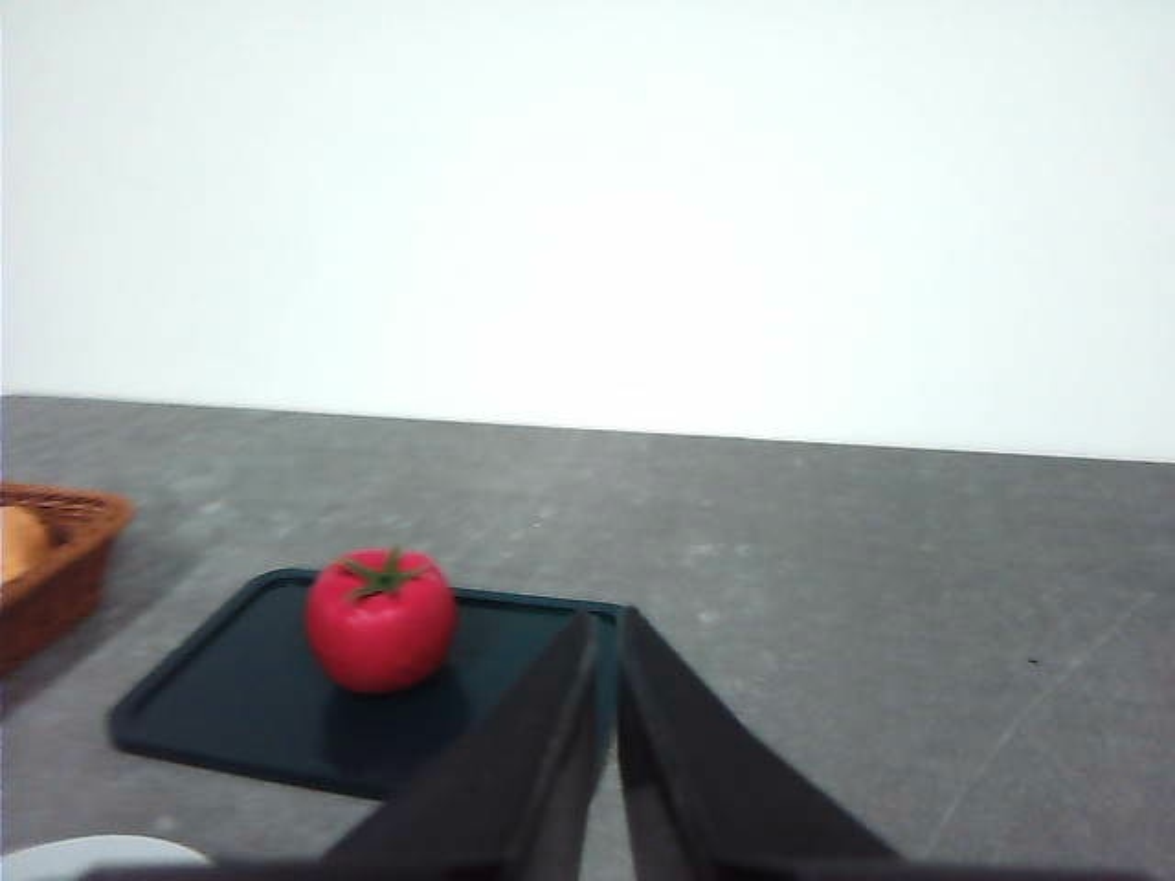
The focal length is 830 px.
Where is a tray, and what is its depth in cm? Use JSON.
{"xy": [223, 705], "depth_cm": 45.5}
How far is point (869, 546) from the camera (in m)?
0.593
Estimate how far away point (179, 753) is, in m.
0.421
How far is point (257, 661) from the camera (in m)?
0.489
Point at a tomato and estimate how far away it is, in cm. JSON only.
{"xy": [380, 619], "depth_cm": 43.2}
